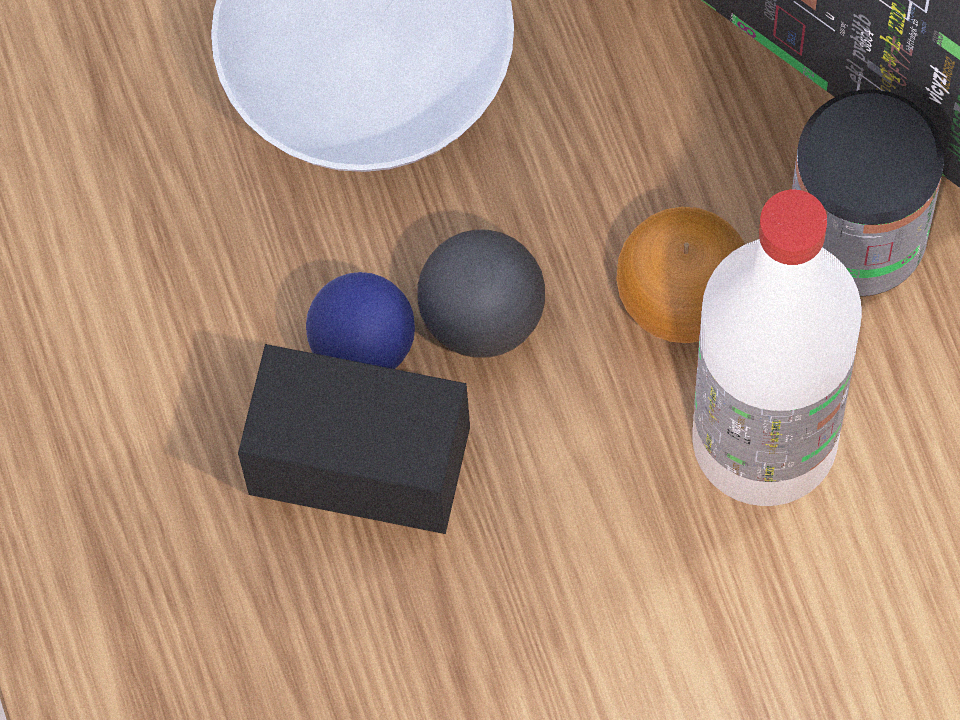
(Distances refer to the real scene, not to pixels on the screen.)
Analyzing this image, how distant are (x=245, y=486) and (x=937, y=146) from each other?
398mm

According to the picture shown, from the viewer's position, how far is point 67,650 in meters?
2.025

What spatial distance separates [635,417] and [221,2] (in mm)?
312

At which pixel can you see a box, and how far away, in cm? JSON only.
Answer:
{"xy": [355, 438], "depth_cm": 198.7}

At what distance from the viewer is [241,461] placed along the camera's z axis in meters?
1.998

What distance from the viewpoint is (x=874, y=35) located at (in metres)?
2.017

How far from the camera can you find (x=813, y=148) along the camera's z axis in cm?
199.1

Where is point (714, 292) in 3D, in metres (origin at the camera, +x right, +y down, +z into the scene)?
(0.111, -0.032, 1.872)

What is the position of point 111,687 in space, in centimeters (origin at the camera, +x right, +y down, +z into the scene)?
(-18.9, 16.8, 201.8)

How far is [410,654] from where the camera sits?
6.627 feet

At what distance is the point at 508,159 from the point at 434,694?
29.8 cm

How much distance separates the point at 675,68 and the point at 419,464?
29.0 cm

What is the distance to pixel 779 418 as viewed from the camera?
191.2 centimetres

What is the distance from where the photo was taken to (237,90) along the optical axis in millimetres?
2090

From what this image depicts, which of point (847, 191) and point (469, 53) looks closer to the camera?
point (847, 191)

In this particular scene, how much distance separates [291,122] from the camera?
2.109 metres
